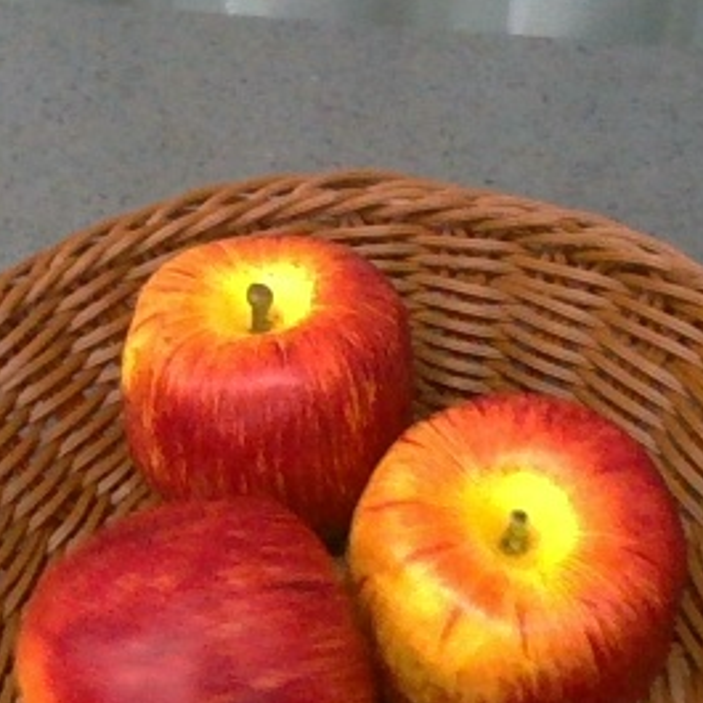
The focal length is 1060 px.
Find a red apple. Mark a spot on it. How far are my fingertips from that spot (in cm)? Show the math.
Where the fingertips would meet: at (381, 639), depth ≈ 10.2 cm
Red apple: at (515, 545), depth ≈ 19.7 cm
Ahead = object depth - fingertip depth = 19.7 - 10.2 = 9.5 cm
Right of the fingertips ≈ 3.3 cm
Down from the fingertips ≈ 0.3 cm
Distance = √(ahead² + right² + down²) = √(9.5² + 3.3² + 0.3²) = 10.1 cm
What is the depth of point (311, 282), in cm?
23.9
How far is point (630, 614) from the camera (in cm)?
19.0
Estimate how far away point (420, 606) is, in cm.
19.3
